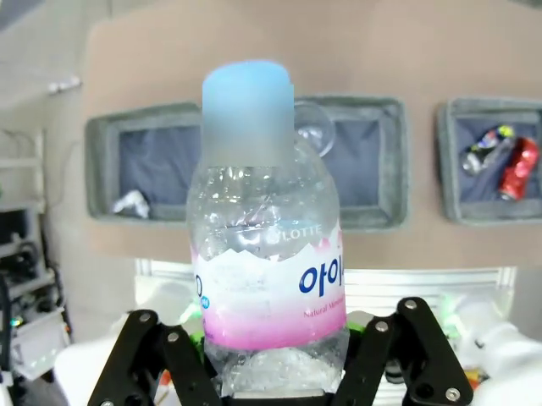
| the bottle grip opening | 5.4 centimetres |
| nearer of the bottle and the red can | The bottle |
